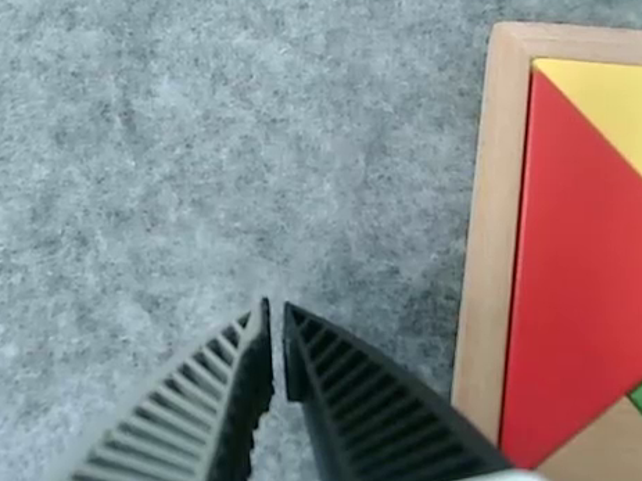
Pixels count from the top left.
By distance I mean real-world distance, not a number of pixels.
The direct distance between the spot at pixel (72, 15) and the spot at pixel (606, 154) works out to 6.1 inches.
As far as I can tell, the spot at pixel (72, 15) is 7.3 inches from the camera.
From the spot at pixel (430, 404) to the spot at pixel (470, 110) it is 3.6 inches.
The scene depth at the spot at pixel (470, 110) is 6.4 inches.
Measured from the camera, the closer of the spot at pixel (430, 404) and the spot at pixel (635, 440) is the spot at pixel (430, 404).
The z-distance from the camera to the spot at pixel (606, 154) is 5.9 inches.
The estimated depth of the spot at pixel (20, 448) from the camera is 6.6 inches.
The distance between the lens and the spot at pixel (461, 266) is 6.2 inches.
